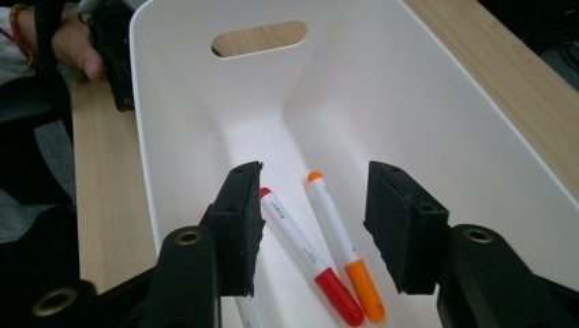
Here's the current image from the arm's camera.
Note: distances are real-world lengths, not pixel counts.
Distance, the point at <53, 45> to the point at <424, 49>? Reply in plain English.
The distance separating the point at <53, 45> and the point at <424, 49> is roughly 33.3cm.
How far do you reckon the point at <126, 160> is from the point at <560, 200>? Reply in plain English.
The distance separating the point at <126, 160> and the point at <560, 200> is roughly 33.0cm.
What depth would a depth sensor at the camera report for the point at <191, 56>? Reply in plain English.
In camera coordinates, the point at <191, 56> has a depth of 23.3cm.
Which is nearest the camera out of the point at <424, 49> and the point at <273, 75>? Reply in plain English.
Out of the point at <424, 49> and the point at <273, 75>, closest to the camera is the point at <424, 49>.
Estimate the camera's range to the point at <126, 160>. Reply in plain English.
The point at <126, 160> sits 29.5cm from the camera.
Of the two, the point at <560, 200> and the point at <118, 161>, which is closest to the camera? Reply in plain English.
Looking at the point at <560, 200> and the point at <118, 161>, what sits nearer the lens is the point at <560, 200>.
What is the distance between the camera and the point at <53, 45>? Reply in plain English.
The range from the camera to the point at <53, 45> is 28.7cm.
